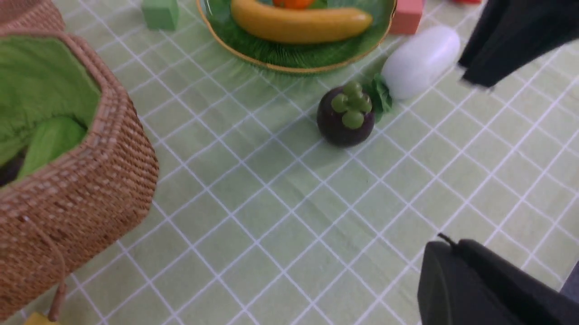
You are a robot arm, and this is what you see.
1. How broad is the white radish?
It's about 2.3 in across.
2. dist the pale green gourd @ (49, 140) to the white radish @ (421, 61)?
Around 15.6 in, point to point.
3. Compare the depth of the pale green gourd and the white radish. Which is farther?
The white radish is deeper.
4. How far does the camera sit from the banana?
Maybe 19.0 in.
